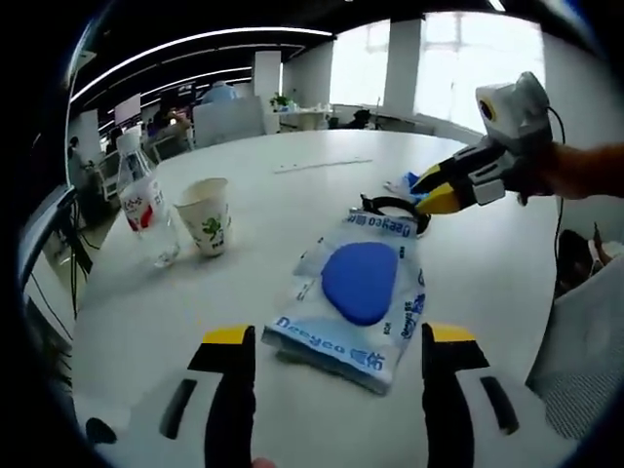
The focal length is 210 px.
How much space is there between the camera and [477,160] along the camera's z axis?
177mm

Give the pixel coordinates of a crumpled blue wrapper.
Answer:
[408, 183]

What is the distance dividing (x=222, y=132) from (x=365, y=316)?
1.246 meters

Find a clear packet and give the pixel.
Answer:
(361, 292)

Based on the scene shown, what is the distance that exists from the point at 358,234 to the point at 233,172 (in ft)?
1.289

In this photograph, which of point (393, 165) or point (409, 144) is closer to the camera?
point (393, 165)

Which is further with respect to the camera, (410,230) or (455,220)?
(455,220)

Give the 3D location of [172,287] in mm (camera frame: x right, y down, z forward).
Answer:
(-188, 55, 185)

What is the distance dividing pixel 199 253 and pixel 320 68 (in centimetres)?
522.6

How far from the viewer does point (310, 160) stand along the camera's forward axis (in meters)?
0.541

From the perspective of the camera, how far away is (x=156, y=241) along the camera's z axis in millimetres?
185

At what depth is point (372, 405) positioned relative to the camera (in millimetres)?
115

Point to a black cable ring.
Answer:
[397,203]

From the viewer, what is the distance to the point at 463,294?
19.9 centimetres

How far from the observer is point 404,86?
7.289 feet

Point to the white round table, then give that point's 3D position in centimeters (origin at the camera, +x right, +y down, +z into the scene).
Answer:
(263,190), at (-13.3, -9.7, 38.1)

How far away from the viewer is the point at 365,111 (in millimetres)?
2261

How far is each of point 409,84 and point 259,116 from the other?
7.749ft

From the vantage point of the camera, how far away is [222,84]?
1690 millimetres

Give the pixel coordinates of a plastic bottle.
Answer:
(141, 200)

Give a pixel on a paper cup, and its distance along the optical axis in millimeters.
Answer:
[208,214], 195 millimeters

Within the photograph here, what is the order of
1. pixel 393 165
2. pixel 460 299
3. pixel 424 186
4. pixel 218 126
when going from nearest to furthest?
pixel 460 299 → pixel 424 186 → pixel 393 165 → pixel 218 126

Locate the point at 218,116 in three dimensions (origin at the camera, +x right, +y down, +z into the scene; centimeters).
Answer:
(-65.6, -71.7, 90.8)
